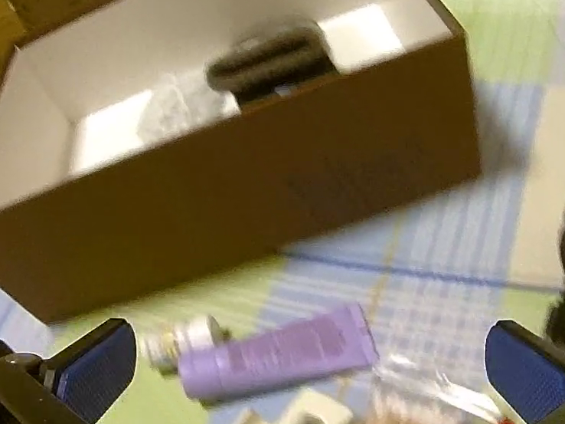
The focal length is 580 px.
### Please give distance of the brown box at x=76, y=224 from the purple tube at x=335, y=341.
That's roughly 169 millimetres.

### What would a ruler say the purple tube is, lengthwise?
Roughly 111 millimetres at its longest.

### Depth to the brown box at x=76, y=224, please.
The camera is 326 millimetres from the brown box at x=76, y=224.

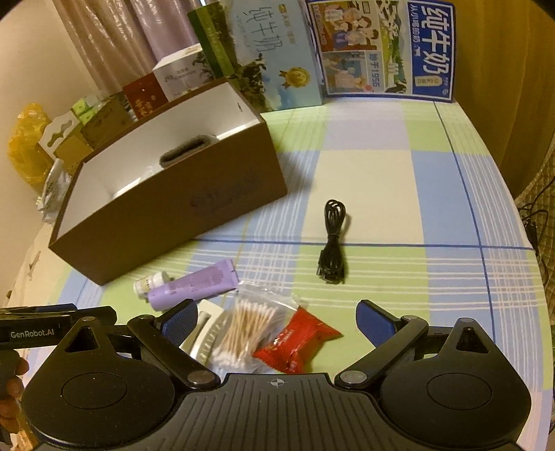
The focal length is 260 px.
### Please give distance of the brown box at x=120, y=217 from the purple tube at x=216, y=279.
That's roughly 144 millimetres.

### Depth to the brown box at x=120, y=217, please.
The camera is 278 millimetres from the brown box at x=120, y=217.

